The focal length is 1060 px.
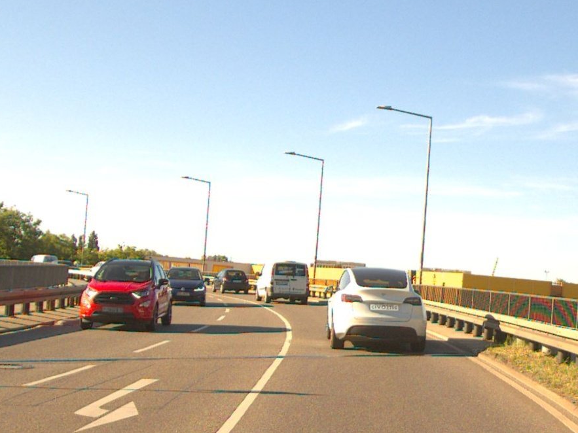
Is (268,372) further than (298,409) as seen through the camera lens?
Yes

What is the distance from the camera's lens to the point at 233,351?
66.3 feet

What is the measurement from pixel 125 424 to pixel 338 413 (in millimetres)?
2323

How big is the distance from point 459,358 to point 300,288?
2752 cm

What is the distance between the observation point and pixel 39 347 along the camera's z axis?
19799mm

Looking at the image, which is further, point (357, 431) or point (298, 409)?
point (298, 409)

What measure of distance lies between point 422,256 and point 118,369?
33.4m

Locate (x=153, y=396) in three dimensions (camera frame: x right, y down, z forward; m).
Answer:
(-1.62, 2.07, 12.88)

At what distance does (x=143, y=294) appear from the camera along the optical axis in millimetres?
25866

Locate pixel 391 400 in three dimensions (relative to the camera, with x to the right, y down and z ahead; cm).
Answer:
(125, 214, 1277)

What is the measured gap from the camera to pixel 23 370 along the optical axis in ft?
51.9

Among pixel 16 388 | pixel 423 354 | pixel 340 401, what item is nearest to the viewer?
pixel 340 401

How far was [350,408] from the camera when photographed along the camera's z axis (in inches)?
475

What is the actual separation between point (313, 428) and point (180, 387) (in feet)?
12.7

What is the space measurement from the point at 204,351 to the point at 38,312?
10581 millimetres

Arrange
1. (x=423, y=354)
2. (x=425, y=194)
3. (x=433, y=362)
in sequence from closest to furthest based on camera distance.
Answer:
(x=433, y=362), (x=423, y=354), (x=425, y=194)

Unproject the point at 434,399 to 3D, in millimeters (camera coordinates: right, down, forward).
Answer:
(1825, 2185, 13058)

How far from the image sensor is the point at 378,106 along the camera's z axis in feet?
160

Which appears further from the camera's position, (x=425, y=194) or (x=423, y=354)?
(x=425, y=194)

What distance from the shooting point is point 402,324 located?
20094 millimetres

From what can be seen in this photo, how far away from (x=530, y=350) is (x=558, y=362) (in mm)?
1819

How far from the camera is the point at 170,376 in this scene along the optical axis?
51.1ft

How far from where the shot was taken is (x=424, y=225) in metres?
48.8
